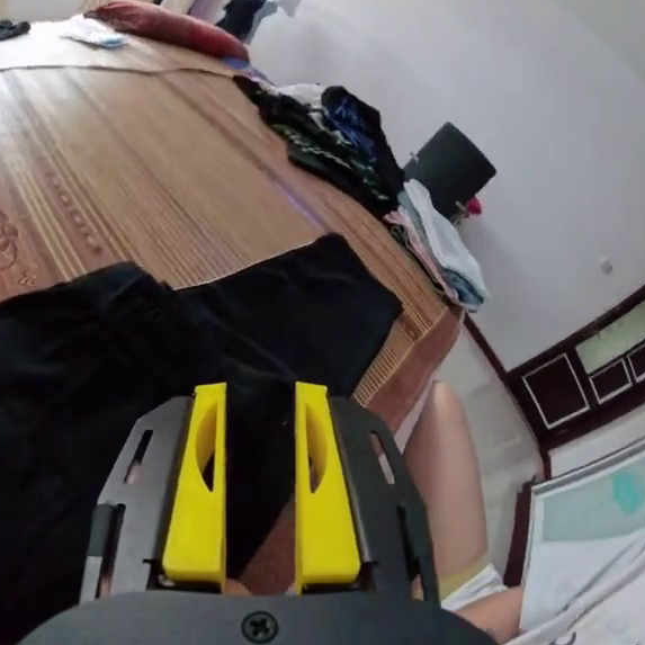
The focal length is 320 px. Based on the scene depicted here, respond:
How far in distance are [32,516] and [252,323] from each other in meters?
0.49

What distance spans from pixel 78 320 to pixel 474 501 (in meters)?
1.06

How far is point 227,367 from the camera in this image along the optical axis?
0.51 meters

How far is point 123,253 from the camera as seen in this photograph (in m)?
0.52

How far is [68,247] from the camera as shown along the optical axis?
45.1 cm

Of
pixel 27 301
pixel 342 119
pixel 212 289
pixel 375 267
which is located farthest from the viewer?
pixel 342 119

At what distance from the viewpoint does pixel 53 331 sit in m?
0.34

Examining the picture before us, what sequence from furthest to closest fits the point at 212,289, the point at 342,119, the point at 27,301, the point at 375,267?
the point at 342,119, the point at 375,267, the point at 212,289, the point at 27,301

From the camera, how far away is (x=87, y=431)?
0.32 m

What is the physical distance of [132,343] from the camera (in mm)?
419

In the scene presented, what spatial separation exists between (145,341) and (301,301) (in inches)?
15.80

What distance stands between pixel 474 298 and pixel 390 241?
551 millimetres

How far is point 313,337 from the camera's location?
0.72m

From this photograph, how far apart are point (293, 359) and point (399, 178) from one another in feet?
4.62

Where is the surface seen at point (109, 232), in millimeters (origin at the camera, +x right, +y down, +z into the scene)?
(-401, -196, 530)

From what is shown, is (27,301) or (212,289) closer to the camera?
(27,301)

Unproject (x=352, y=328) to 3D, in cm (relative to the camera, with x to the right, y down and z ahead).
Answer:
(8.0, 1.3, 84.3)

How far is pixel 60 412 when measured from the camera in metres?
0.30

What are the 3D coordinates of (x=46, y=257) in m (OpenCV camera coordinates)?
(-0.455, -0.138, 0.412)

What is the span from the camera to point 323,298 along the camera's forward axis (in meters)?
0.83

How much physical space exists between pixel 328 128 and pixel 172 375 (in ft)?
5.08

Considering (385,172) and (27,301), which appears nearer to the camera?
(27,301)

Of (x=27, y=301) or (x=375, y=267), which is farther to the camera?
(x=375, y=267)
